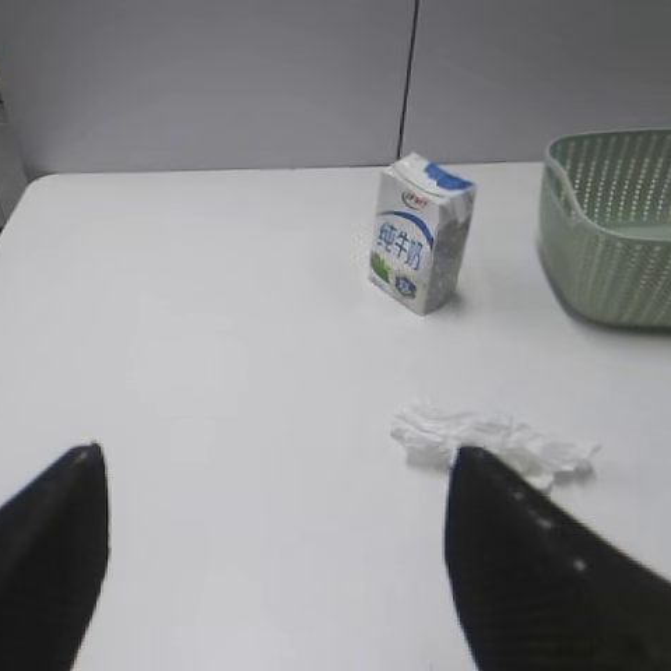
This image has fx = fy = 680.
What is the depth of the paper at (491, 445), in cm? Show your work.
Actual span ~ 12.6 cm
Opposite edges: (392, 427), (592, 464)
Span in the image = sqrt((592 - 392)**2 + (464 - 427)**2) = 203 px
Distance from the camera = focal length * actual span / span in the image = 680 * 12.6 / 203 = 42.2 cm
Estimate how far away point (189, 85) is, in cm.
66.5
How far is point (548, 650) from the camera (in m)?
0.082
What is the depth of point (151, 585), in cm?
38.5
